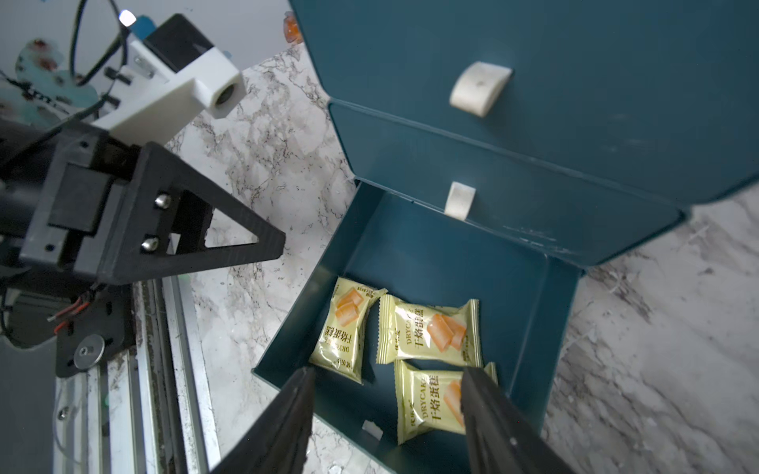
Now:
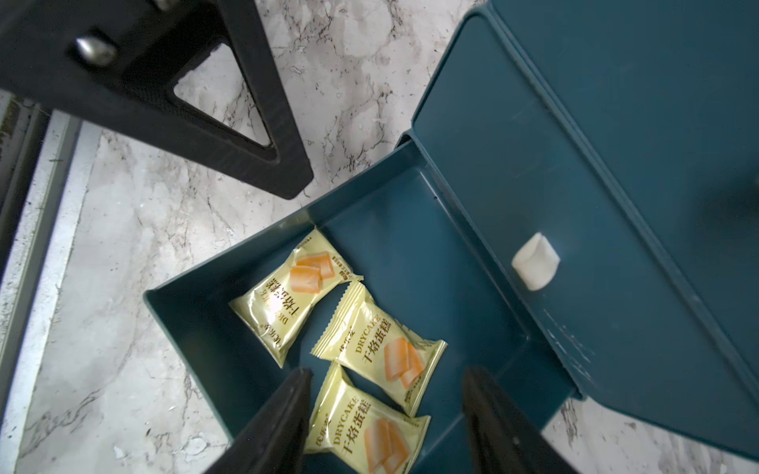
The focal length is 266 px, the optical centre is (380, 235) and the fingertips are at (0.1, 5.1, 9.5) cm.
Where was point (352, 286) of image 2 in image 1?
[382, 300]
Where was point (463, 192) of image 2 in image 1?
[408, 190]
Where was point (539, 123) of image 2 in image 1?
[396, 129]
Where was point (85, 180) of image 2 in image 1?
[197, 337]
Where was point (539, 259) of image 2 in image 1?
[456, 197]
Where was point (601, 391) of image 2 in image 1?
[584, 255]
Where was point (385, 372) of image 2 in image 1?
[437, 346]
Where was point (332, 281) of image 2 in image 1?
[363, 304]
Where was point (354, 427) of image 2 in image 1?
[433, 399]
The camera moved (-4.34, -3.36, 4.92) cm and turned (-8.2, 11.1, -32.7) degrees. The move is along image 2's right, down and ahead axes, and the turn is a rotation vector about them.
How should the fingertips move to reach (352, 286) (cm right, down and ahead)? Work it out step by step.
In image 1: (382, 300)
Lens distortion: small
Corrected for the turn = (382, 300) rotated by (8.2, -11.1, 32.7) degrees = (308, 240)
Shift in y = 240 - 286 = -46 px
Pixels from centre = 240 - 235 = 5 px
Depth = (focal length × move down - pixels from centre × move ahead) / shift = (266 × (-3.36) - 5 × 4.92) / (-46) = (-893.76 - 24.6) / (-46) = -918.36 / (-46) = 20.0 cm
Right of the camera ≈ -2.1 cm
Down from the camera ≈ 3.5 cm
From the fingertips = (right, down, depth) - fingertips = (-2.1, 3.5, 20.0) - (0.1, 5.1, 9.5) = (-2.2, -1.6, 10.5) cm
Is that point where the fingertips would close? no
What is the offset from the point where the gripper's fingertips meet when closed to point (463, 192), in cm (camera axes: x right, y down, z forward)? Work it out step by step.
In image 1: (408, 190)
Lens distortion: small
Corrected for the turn = (408, 190) rotated by (8.2, -11.1, 32.7) degrees = (390, 161)
Shift in x = 390 - 463 = -73 px
Pixels from centre = 390 - 380 = 10 px
Depth = (focal length × move right - pixels from centre × move ahead) / shift = (266 × (-4.34) - 10 × 4.92) / (-73) = (-1154.44 - 49.2) / (-73) = -1203.64 / (-73) = 16.5 cm
Right of the camera ≈ 5.1 cm
Down from the camera ≈ -2.5 cm
From the fingertips = (right, down, depth) - fingertips = (5.1, -2.5, 16.5) - (0.1, 5.1, 9.5) = (5.0, -7.6, 7.0) cm
Is that point where the fingertips would close? no
